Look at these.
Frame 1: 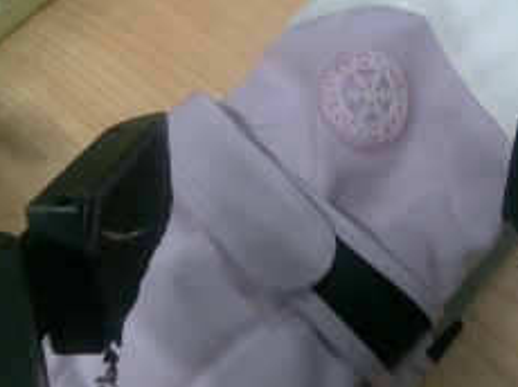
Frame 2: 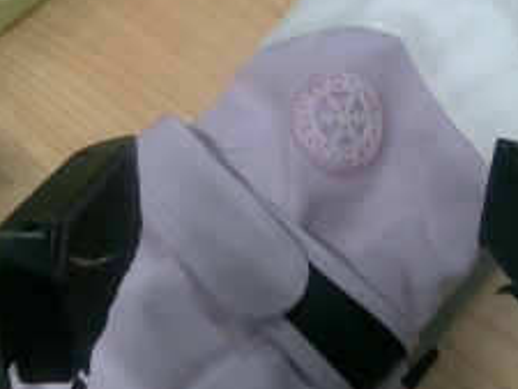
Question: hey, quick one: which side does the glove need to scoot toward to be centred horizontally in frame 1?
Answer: Left.

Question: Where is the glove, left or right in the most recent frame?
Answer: Right.

